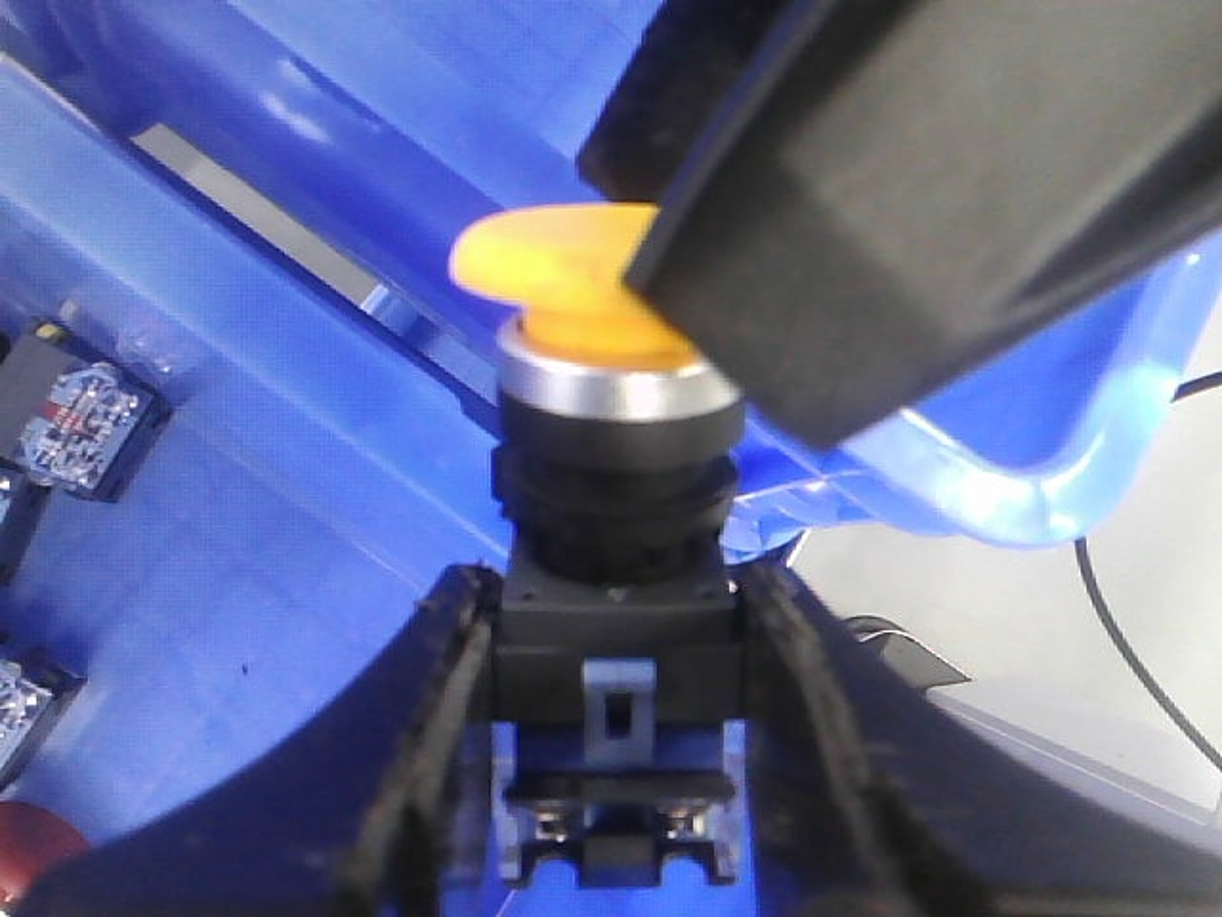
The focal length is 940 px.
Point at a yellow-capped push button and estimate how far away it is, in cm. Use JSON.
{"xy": [554, 262], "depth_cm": 10.4}
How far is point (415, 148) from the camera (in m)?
0.162
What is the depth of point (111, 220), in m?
0.145
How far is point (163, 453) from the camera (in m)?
0.281
